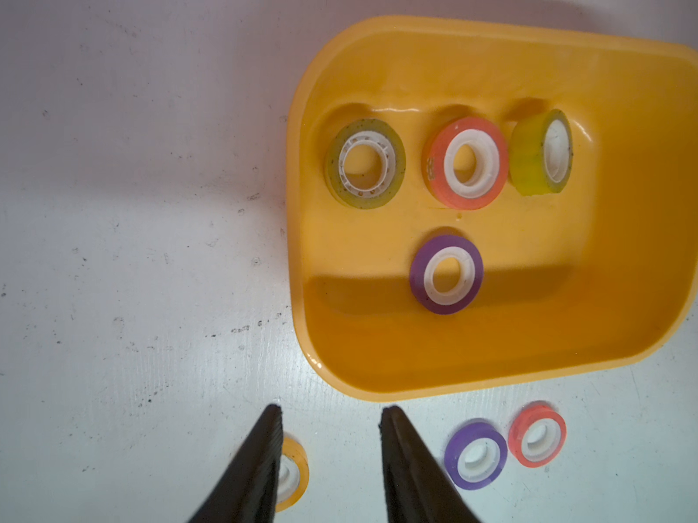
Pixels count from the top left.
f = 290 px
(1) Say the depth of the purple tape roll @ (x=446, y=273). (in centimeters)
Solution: The purple tape roll @ (x=446, y=273) sits about 21.8 centimeters away.
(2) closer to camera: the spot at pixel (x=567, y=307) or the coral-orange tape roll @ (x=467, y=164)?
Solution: The coral-orange tape roll @ (x=467, y=164).
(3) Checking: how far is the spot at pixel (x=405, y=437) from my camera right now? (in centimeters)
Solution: It's roughly 7.9 centimeters from the lens.
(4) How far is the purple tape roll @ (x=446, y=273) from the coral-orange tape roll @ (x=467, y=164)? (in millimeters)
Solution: ~72 millimeters
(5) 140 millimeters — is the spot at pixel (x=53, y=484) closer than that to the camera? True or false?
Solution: false
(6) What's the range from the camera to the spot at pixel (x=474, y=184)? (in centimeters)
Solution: It's roughly 20.1 centimeters from the lens.
